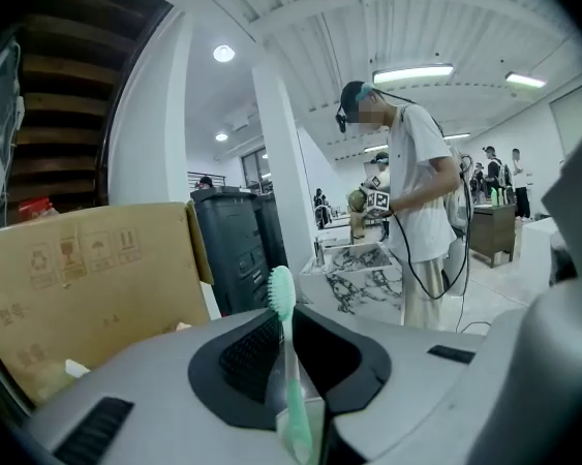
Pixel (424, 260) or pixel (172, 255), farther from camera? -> The more distant is pixel (424, 260).
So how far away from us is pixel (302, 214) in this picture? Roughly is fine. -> That's 1177 mm.
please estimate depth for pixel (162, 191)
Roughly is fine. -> 482 mm.
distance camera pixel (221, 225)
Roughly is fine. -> About 845 mm from the camera.
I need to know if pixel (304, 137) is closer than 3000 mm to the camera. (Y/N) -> N
